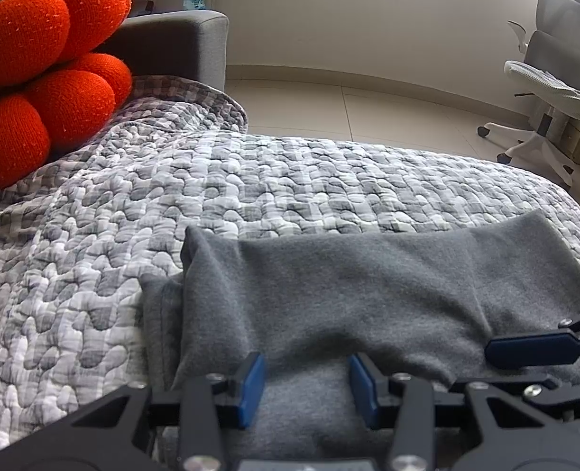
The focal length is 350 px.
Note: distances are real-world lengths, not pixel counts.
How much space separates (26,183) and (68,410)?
0.981 feet

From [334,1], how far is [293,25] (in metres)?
0.272

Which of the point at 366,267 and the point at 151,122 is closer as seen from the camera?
the point at 366,267

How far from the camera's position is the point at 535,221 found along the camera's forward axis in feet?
0.743

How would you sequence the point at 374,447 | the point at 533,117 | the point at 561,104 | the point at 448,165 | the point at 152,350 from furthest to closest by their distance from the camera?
the point at 533,117, the point at 561,104, the point at 448,165, the point at 152,350, the point at 374,447

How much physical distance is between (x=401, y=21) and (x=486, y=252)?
1.996m

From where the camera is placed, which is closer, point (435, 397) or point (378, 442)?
point (435, 397)

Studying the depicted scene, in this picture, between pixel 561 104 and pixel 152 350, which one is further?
pixel 561 104

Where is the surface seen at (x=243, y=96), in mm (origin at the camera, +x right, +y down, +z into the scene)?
(-238, -716, 1721)

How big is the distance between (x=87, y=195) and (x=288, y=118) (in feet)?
4.473

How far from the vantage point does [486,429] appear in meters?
0.062

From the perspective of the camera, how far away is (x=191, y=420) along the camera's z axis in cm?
7.1

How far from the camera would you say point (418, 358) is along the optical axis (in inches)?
5.86

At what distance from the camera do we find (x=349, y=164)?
353 mm

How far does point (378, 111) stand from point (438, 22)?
0.742 m

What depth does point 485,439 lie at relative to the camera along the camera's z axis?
0.057 meters

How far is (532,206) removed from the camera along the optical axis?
33.2 cm

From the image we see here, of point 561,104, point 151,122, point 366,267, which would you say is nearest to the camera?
point 366,267

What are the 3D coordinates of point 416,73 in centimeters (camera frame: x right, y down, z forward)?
(73.7, -99.7, 188.4)

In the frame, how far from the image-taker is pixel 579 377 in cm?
14.4

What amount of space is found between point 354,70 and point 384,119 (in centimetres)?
50.7

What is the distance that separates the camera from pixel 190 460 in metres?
0.055

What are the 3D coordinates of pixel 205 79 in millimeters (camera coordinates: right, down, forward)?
(-148, -274, 566)
